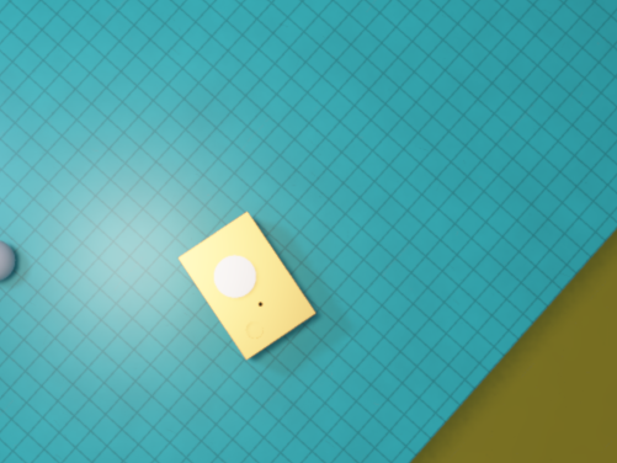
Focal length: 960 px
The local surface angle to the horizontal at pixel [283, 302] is 0°.
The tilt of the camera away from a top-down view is 6°.
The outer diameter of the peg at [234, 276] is 4cm.
